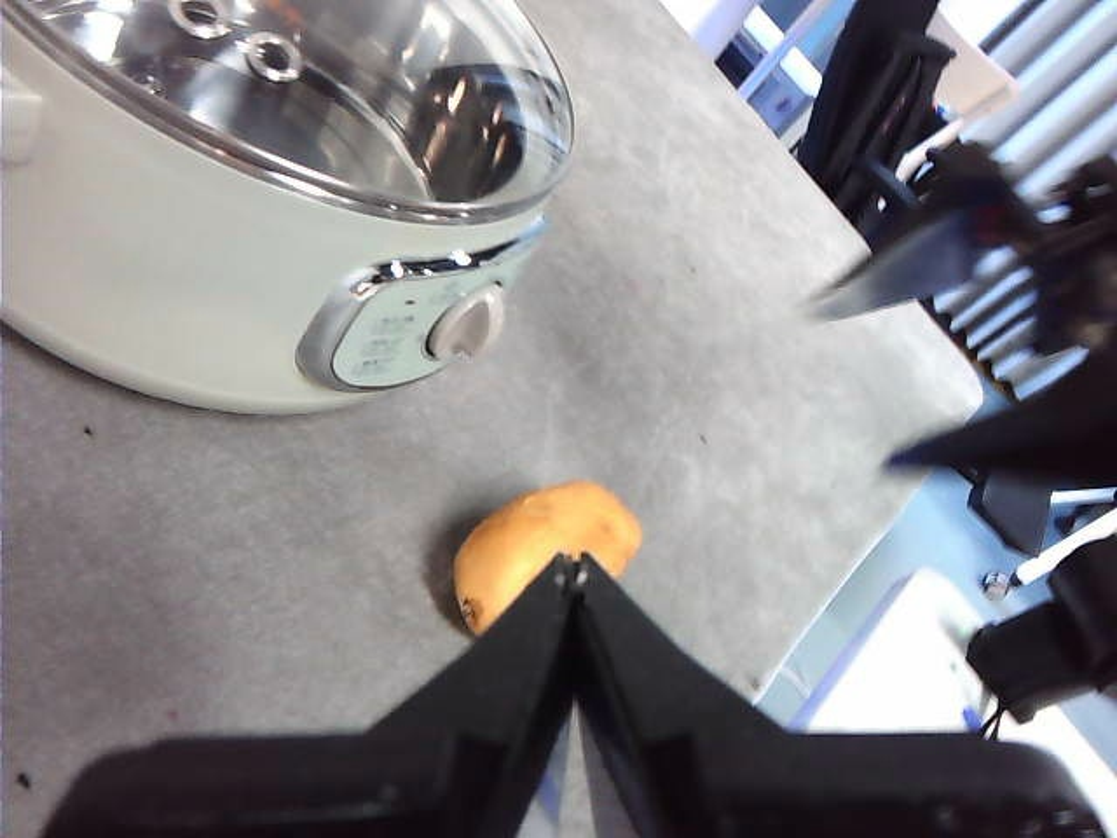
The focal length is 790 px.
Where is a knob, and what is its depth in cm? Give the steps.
Location: (472, 323)
Edges: (431, 355), (504, 301)
Size in the image = √((504 - 431)² + (355 - 301)²) = 91 px
Real size ≈ 3.7 cm
Distance from the camera = focal length · real size / size in the image = 790 · 3.7 / 91 = 32.1 cm
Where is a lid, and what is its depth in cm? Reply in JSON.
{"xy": [276, 82], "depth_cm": 38.8}
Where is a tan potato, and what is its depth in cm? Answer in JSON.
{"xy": [571, 519], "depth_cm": 35.7}
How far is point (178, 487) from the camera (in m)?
0.31
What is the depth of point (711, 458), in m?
0.52
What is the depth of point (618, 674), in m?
0.09
